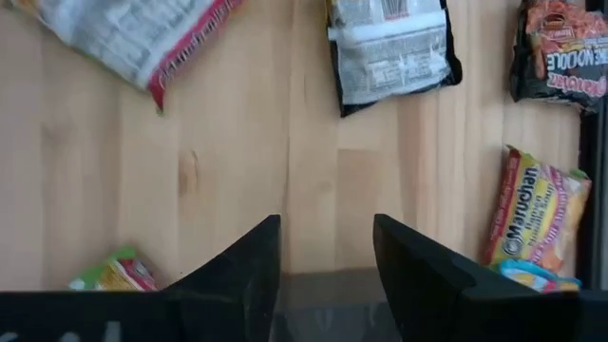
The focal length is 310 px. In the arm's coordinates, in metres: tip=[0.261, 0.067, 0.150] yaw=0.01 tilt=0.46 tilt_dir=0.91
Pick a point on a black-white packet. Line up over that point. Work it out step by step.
Black-white packet: at (391, 52)
Where the gripper would land: (258, 193)
Offset right in the image ≈ 0.110 m
Offset up in the image ≈ 0.123 m
Image right, in the arm's axes = (cos(yaw), sin(yaw)) = (cos(0.01), sin(0.01)) = (1.000, 0.010)
Image up, in the arm's axes = (-sin(yaw), cos(yaw)) = (-0.010, 1.000)
Move = offset right · image right + offset up · image up = 0.110 · (1.000, 0.010) + 0.123 · (-0.010, 1.000) = (0.109, 0.124) m
Target = tip + move = (0.261, 0.067) + (0.109, 0.124) = (0.370, 0.191) m
Distance to move = √(0.109² + 0.124²) = 0.165 m
Lined up before the move (within 0.02 m)? 0.165 ≥ 0.02, so no
